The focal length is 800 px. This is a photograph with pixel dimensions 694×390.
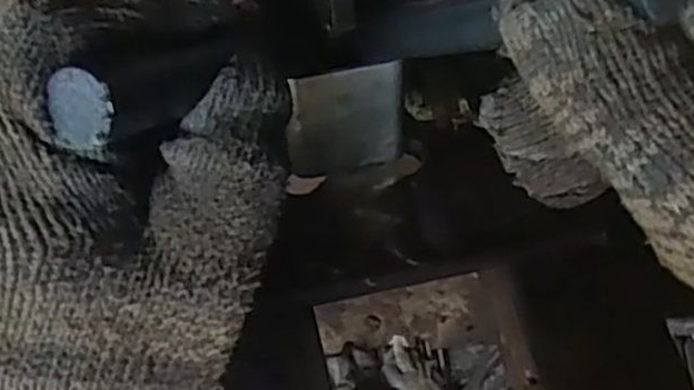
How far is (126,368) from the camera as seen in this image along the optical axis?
0.611 feet

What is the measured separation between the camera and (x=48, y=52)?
0.174 meters

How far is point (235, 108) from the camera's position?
0.642 feet

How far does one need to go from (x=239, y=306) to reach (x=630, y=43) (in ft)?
0.360

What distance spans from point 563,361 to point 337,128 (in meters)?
0.109

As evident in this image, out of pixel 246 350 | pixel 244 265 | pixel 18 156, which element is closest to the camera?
pixel 18 156

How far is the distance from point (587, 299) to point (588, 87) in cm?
12.1

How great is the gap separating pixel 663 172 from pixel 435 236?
0.678 feet

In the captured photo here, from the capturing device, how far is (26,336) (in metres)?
0.178

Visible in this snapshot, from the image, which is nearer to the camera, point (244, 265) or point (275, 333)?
point (244, 265)

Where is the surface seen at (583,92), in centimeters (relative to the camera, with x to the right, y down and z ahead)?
(5.2, -2.2, 17.6)

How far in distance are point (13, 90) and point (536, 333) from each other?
18.0cm

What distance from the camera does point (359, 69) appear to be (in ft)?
0.853

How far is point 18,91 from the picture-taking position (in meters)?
0.171

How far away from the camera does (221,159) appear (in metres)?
0.191

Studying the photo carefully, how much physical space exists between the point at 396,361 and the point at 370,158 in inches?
24.83

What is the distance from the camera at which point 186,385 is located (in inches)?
7.84

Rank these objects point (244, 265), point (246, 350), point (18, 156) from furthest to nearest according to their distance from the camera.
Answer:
point (246, 350), point (244, 265), point (18, 156)

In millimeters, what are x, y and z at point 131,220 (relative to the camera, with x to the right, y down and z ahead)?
(-50, 6, 190)

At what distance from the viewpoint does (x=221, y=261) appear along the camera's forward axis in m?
0.193

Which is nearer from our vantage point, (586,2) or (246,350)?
(586,2)

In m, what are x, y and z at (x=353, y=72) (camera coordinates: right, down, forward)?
(0.002, -0.039, 0.260)
